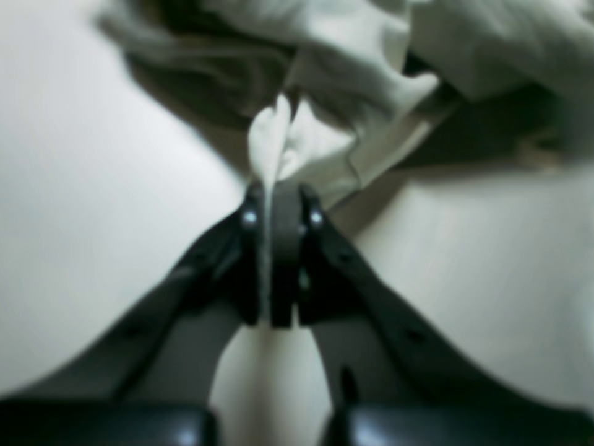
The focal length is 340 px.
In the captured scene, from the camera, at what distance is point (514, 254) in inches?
7.97

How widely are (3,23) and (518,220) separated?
12.06 inches

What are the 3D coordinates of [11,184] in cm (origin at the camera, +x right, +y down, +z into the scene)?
(-13.8, -1.9, 15.2)

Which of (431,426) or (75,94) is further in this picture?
(75,94)

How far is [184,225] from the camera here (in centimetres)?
16.6

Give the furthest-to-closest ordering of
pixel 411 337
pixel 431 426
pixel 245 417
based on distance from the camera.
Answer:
1. pixel 245 417
2. pixel 411 337
3. pixel 431 426

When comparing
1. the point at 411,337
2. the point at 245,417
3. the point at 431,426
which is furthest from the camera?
the point at 245,417

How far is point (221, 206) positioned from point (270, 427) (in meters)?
0.109

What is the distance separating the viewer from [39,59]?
0.167 metres

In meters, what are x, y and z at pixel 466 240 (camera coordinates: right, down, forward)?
(0.096, 0.010, 0.199)

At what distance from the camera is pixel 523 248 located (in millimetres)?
204

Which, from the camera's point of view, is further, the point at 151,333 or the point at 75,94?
the point at 75,94

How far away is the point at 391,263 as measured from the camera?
18.7 centimetres

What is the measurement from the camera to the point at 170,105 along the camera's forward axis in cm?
17.7

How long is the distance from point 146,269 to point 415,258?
14.2 cm

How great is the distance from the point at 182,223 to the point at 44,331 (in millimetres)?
78

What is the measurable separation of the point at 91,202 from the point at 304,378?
136 mm

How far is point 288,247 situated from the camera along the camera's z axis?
9.7 cm

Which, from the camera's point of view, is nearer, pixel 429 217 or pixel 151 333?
pixel 151 333

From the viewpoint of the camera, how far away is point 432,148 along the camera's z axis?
0.194 m

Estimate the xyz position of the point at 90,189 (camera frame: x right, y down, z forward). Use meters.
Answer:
(-0.103, -0.017, 0.160)

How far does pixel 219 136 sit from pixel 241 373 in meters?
0.121

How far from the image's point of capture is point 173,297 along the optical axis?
0.226 ft
